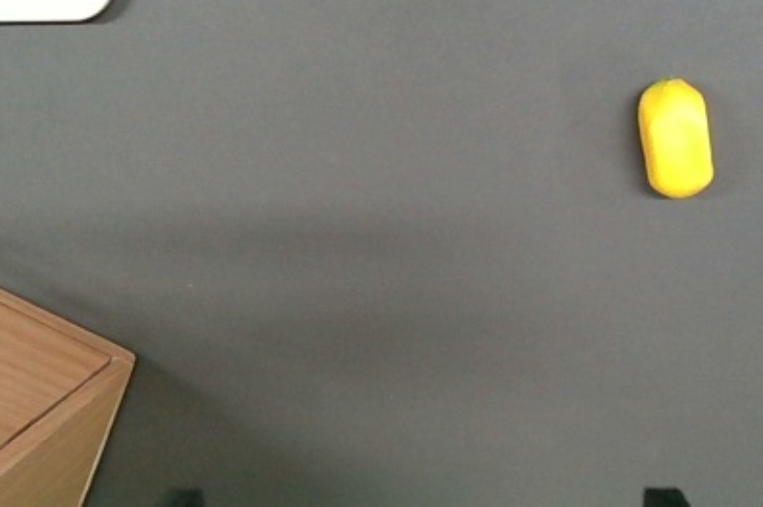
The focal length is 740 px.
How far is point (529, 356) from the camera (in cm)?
59.3
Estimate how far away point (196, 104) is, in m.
0.553
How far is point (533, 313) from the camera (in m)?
0.582
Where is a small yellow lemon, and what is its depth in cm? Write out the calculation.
Location: (675, 137)
Edge pixels: (668, 78), (681, 199)
Span in the image = √((681 − 668)² + (199 − 78)²) = 122 px
Real span ≈ 8.1 cm
Depth = focal length × real span / span in the image = 740 × 8.1 / 122 = 49.1 cm
